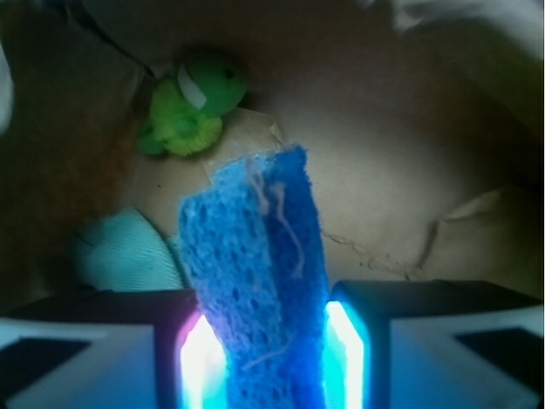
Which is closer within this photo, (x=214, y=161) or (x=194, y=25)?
(x=194, y=25)

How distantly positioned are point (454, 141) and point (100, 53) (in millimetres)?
202

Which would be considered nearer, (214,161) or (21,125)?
(21,125)

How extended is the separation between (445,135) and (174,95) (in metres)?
0.157

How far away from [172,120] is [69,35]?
0.063 meters

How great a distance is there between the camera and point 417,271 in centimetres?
15.8

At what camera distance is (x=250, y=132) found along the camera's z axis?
17.8 cm

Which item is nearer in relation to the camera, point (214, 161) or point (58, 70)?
point (58, 70)

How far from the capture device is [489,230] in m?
0.154

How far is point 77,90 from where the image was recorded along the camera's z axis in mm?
143

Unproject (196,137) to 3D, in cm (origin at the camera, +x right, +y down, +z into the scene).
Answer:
(-3.7, -4.2, 16.6)

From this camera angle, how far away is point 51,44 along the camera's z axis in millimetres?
119

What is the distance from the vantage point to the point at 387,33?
0.121 metres

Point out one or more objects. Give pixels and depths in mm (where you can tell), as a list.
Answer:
- small flat bright-blue sponge block (256, 290)
- brown paper bag floor (384, 214): 167 mm

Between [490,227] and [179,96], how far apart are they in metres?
0.194

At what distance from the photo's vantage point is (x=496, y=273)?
0.151 m

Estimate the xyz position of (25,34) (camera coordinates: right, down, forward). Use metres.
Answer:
(-0.100, -0.075, 0.107)

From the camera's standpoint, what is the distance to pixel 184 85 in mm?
152
